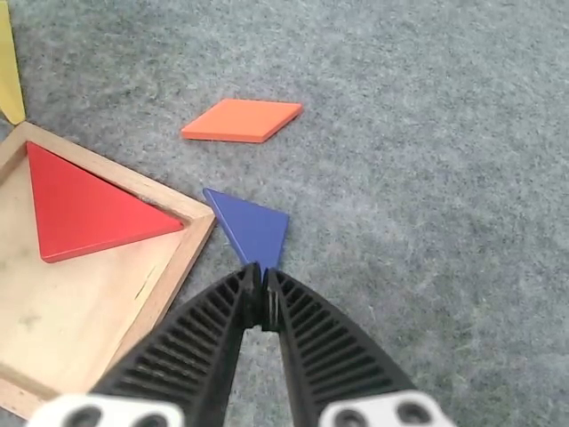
Measured from the camera, the closer of pixel (346,330) and pixel (282,48) is pixel (346,330).
Pixel (443,389) lies at roughly 0.20 metres from the camera.
The picture puts pixel (36,339) at a depth of 0.19 metres.
The real-world distance between pixel (443,389) and pixel (282,48) is approximately 0.23 metres.
Pixel (283,229) is at a depth of 0.22 metres.
